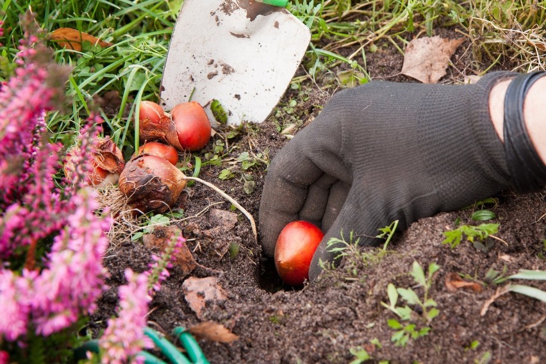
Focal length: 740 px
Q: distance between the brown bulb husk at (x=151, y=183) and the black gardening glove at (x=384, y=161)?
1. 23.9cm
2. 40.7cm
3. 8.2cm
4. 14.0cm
4.
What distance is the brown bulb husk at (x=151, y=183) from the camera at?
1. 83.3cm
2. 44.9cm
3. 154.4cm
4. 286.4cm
2.
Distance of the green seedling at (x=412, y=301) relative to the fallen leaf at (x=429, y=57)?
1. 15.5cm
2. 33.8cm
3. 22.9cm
3.
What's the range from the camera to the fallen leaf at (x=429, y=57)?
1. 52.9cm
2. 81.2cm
1.
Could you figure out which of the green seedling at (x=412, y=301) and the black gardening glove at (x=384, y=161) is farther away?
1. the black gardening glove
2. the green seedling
1.
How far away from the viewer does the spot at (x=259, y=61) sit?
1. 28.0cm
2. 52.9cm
2.
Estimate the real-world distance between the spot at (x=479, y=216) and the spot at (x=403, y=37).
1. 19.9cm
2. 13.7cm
1.
